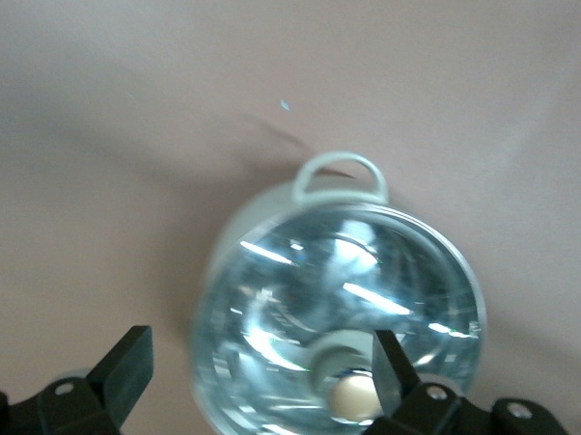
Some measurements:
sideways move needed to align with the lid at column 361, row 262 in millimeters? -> Right by 87 millimeters
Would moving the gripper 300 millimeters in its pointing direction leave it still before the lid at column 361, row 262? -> No
